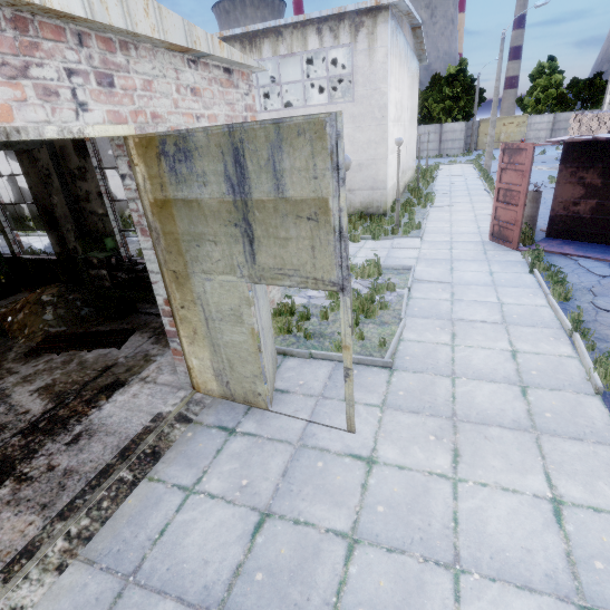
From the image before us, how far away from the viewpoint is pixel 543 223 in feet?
44.3

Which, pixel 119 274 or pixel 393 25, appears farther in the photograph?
pixel 393 25

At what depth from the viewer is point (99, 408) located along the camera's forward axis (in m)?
5.81

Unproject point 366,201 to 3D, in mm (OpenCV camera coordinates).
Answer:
(2884, -4880, 16678)

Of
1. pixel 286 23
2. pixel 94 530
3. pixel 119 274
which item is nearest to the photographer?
pixel 94 530

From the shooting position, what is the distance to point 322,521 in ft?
12.8

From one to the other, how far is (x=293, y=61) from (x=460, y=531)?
29050 mm

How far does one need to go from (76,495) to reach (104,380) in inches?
98.0

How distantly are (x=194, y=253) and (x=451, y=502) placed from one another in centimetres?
423

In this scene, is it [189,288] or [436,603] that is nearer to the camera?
[436,603]

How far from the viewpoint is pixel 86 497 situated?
4.33 metres

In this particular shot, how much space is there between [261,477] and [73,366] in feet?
15.9

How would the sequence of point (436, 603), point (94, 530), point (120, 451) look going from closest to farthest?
point (436, 603) → point (94, 530) → point (120, 451)

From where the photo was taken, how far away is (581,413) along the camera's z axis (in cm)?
491

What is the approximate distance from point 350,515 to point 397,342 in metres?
3.58

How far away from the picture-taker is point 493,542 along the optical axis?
353 centimetres

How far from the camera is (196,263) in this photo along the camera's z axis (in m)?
4.70

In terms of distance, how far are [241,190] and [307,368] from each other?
3.56m

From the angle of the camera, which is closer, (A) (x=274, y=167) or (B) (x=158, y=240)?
(A) (x=274, y=167)

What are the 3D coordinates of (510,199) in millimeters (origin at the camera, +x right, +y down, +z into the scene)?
(6236, -3224, 10711)

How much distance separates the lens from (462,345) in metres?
6.66

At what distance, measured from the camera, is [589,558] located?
3323 mm

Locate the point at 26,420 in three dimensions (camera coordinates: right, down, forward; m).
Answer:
(-4.39, 1.82, 5.71)
